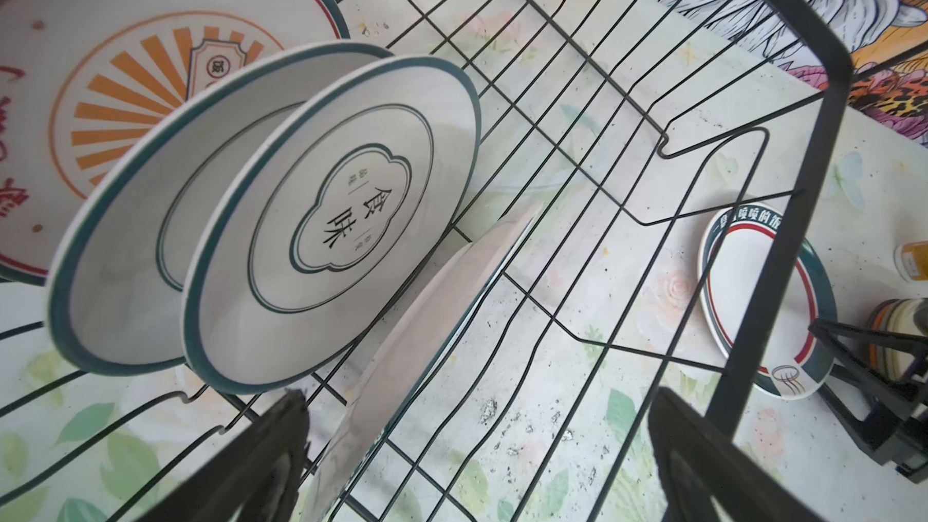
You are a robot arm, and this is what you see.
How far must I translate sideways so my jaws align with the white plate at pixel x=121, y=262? 112 mm to the left.
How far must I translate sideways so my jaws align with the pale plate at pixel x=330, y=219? 69 mm to the left.
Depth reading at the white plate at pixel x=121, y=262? Roughly 109 mm.
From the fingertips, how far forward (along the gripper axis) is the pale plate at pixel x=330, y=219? Roughly 85 mm.
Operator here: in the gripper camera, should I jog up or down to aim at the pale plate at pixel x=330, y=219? Up.
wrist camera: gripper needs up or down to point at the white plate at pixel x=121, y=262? Up.
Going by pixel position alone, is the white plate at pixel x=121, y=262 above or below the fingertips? Above.
